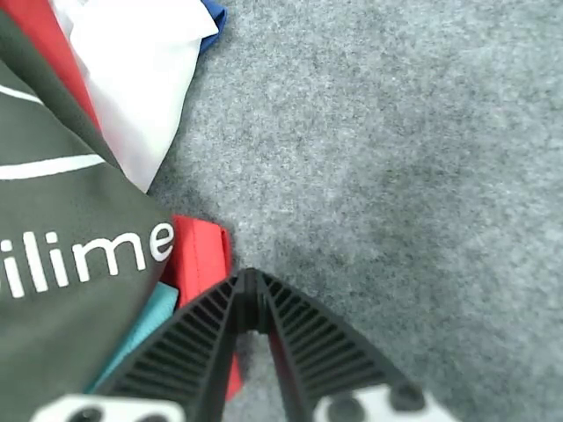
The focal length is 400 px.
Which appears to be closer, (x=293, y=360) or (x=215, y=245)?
(x=293, y=360)

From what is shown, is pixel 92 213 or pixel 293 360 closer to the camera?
pixel 293 360

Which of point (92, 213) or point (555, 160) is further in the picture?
point (555, 160)

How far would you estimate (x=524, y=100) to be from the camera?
166mm

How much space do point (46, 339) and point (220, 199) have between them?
3.18 inches

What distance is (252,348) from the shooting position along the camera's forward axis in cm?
15.2

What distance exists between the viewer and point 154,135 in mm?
169

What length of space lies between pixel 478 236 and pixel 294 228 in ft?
0.234

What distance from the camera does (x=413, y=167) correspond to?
0.164m

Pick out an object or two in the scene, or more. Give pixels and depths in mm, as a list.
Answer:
- olive shirt (62,263): 120 mm
- red shirt (203,263): 151 mm

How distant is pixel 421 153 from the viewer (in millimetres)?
165

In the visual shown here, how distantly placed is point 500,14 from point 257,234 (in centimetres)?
14.8

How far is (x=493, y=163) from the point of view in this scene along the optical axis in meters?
0.160

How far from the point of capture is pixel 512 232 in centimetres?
15.2

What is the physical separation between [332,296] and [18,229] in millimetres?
107

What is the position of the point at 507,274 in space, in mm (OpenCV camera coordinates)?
(84, 23, 148)

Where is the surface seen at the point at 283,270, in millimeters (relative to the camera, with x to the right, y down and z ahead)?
(1, 24, 159)

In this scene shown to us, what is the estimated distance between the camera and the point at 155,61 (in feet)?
0.563
